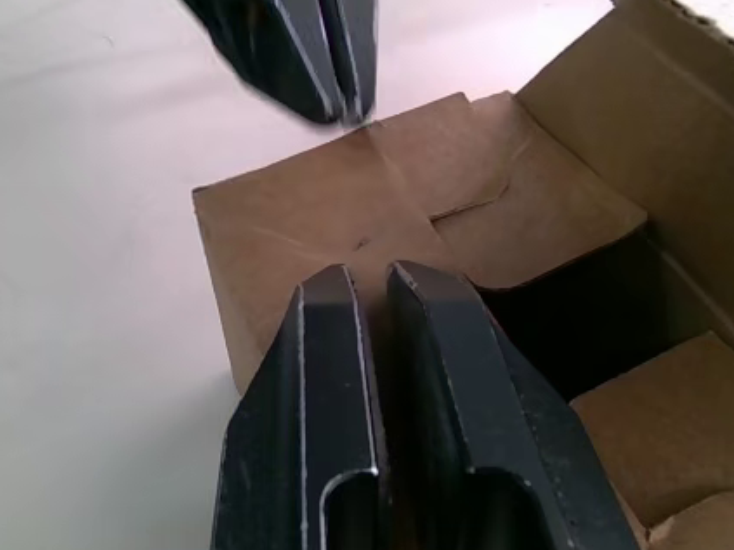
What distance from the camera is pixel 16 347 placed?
171mm

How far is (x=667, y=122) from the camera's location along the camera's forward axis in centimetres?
10.1

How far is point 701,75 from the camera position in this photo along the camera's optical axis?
3.59 inches

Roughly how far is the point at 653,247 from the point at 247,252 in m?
0.067

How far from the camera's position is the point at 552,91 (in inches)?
4.92

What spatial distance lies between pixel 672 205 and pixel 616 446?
3.9 centimetres

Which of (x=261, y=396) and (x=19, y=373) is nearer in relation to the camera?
(x=261, y=396)

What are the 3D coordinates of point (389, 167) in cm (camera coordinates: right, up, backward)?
(0.4, 2.0, -12.3)

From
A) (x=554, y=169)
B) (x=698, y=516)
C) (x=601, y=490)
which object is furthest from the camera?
(x=554, y=169)

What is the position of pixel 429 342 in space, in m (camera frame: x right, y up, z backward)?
(0.007, -0.007, -0.075)

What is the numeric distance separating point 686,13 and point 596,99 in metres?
0.025

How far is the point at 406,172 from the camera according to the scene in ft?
0.402

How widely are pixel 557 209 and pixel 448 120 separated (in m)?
0.028

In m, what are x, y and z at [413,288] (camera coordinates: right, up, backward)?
(0.006, -0.002, -0.091)

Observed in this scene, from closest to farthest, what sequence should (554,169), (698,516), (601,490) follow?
1. (601,490)
2. (698,516)
3. (554,169)

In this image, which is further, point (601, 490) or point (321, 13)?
point (321, 13)

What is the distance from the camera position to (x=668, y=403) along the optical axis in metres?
0.096

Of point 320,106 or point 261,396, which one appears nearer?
point 261,396

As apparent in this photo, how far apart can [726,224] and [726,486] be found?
0.117 feet

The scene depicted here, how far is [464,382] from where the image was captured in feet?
0.226

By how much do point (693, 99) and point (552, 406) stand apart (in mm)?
52

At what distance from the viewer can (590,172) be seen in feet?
0.397

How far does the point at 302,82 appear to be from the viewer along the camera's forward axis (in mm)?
102
